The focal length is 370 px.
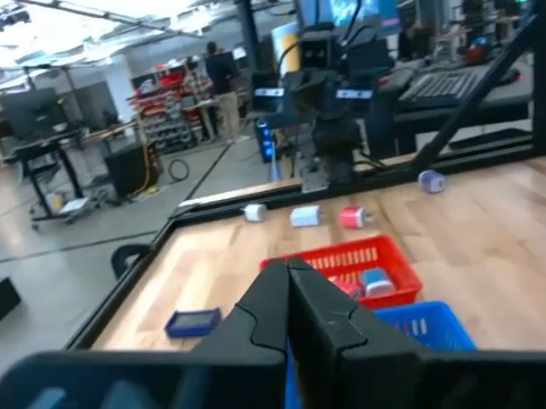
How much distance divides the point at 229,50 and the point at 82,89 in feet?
6.61

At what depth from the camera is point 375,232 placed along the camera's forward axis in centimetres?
56.7

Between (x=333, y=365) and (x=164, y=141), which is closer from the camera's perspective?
(x=333, y=365)

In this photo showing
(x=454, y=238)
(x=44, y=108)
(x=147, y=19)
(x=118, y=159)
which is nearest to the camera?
(x=454, y=238)

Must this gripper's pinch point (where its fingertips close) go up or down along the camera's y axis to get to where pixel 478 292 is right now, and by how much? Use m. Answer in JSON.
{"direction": "down", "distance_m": 0.073}

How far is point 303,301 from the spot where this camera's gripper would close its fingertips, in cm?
3.0

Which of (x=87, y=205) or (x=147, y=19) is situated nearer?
(x=87, y=205)

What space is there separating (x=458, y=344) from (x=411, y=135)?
31.68 inches

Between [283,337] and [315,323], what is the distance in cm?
1.2

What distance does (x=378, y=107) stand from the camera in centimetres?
99.7

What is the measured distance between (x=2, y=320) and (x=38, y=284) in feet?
1.35

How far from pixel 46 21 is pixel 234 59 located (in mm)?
2413

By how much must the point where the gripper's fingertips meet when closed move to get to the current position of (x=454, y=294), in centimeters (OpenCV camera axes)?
(18.9, 7.6, 29.0)

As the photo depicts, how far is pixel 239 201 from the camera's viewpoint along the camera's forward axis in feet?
2.65

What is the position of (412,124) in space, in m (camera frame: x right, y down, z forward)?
(0.358, -0.207, 0.970)

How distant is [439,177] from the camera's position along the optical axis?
25.22 inches

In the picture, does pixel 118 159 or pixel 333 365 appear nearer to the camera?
pixel 333 365

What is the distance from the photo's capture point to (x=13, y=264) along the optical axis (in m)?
3.16

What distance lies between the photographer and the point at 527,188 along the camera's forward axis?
588 mm

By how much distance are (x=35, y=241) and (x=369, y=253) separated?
404.2cm

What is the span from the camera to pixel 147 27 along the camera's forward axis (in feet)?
15.39

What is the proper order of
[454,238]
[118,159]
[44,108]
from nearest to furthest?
[454,238]
[44,108]
[118,159]

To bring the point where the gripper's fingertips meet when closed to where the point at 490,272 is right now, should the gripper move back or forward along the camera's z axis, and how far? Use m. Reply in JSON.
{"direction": "forward", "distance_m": 0.311}

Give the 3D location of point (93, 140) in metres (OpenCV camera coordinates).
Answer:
(-2.254, -0.808, 4.500)

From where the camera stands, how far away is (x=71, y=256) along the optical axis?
3.03 meters

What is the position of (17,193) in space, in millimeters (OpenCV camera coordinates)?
(-3571, -152, 4919)

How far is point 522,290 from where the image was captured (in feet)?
1.26
